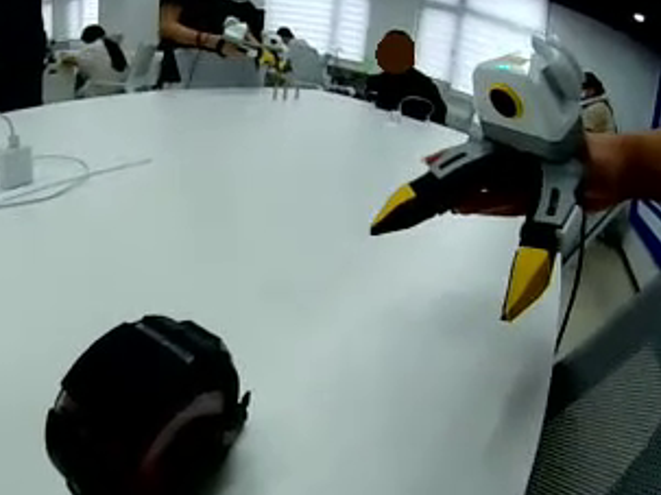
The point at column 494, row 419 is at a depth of 30.2 cm.
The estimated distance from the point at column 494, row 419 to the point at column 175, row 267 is 28.4 cm.
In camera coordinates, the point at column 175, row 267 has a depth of 38.0 cm.
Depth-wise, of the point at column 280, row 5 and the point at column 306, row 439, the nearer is the point at column 306, row 439.
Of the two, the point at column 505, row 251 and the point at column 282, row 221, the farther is the point at column 505, row 251.
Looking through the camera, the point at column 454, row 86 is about 511.7 cm away.
